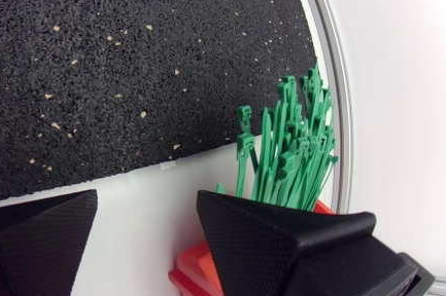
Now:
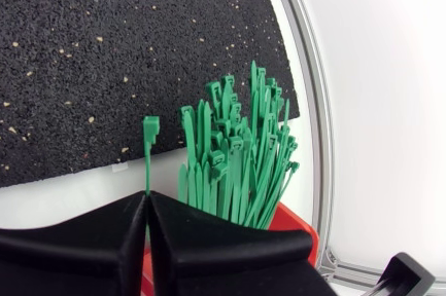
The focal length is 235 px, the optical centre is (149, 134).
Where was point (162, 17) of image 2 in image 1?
[207, 9]
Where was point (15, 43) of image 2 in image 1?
[57, 27]
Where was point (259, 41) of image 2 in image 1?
[291, 37]
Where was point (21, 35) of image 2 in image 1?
[62, 18]
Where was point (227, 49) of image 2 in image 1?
[266, 45]
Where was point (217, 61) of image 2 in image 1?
[258, 56]
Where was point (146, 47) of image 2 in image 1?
[195, 39]
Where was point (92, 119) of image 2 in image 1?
[144, 114]
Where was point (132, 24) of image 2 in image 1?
[180, 13]
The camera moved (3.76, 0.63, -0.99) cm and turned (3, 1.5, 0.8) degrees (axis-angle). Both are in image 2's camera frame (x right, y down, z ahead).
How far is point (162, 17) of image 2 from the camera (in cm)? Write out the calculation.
Same point in image 1: (207, 9)
Lens distortion: too large to triangulate
Depth: about 22.0 cm
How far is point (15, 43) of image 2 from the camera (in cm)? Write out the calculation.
Same point in image 1: (57, 27)
Lens distortion: too large to triangulate
Depth: about 15.7 cm
